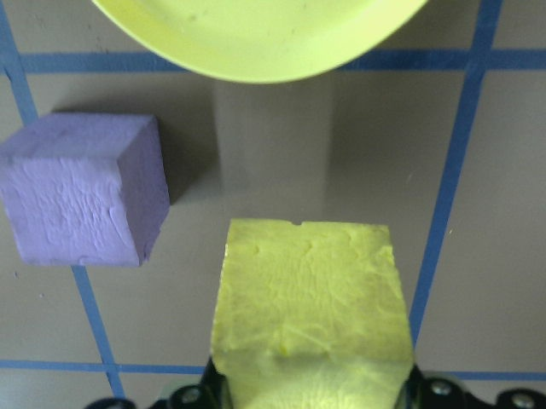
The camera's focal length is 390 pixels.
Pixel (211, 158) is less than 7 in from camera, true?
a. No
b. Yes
a
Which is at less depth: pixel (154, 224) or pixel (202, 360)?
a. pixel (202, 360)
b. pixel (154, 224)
b
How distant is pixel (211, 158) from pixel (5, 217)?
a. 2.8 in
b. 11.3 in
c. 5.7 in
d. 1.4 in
c
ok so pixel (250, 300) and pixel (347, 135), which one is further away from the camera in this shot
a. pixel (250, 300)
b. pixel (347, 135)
b
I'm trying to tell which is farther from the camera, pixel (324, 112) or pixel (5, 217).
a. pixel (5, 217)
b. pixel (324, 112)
a
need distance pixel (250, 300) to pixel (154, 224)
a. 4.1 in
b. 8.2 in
a
